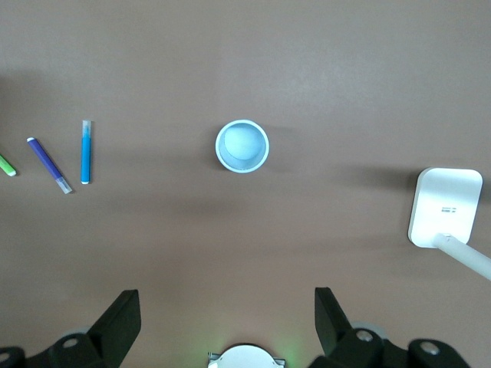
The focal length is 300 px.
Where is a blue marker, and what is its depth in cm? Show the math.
Position in the image: (33, 142)
Edge pixels: (29, 137), (69, 192)
Size in the image = √((69 - 29)² + (192 - 137)²) = 68 px
Real size ≈ 13.3 cm
Distance from the camera = focal length · real size / size in the image = 300 · 13.3 / 68 = 58.7 cm
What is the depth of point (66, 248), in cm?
66.7
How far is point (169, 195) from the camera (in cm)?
62.8
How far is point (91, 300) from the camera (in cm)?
69.6
